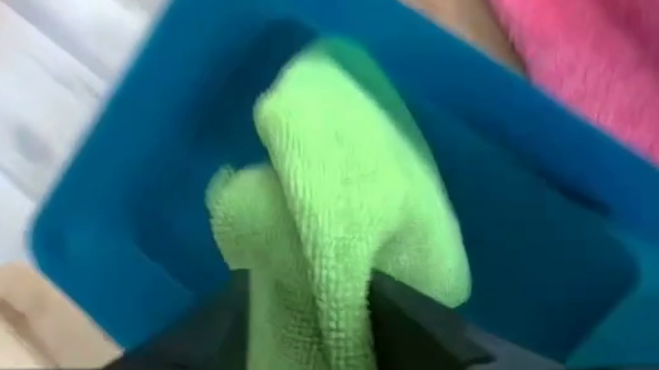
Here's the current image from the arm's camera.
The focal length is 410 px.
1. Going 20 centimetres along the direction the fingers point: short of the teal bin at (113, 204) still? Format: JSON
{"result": false}
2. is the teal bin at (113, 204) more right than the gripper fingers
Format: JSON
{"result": false}
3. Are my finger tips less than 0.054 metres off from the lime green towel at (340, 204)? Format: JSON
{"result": true}
